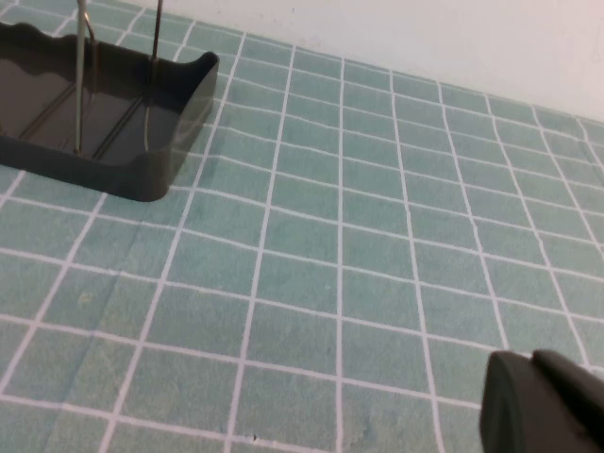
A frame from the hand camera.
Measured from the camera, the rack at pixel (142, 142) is 38.1 cm away.
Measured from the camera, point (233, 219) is 34.4 cm away.
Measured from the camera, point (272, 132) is 42.6 cm away.
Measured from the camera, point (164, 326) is 27.5 cm away.
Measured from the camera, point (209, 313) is 28.7 cm away.
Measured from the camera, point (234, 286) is 30.4 cm away.
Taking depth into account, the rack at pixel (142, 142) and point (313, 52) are 23.3 cm apart.
